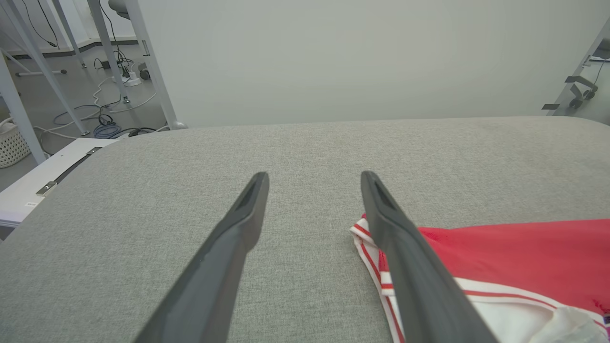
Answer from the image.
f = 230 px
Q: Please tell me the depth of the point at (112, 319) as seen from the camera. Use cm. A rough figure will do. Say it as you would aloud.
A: Seventeen centimetres.
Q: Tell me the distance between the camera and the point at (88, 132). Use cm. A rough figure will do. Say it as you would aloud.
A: One hundred seven centimetres.
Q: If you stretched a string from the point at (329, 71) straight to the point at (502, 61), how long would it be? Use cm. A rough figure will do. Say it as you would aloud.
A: Forty-seven centimetres.
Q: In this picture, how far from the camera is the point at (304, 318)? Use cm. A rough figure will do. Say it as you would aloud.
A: Seventeen centimetres.
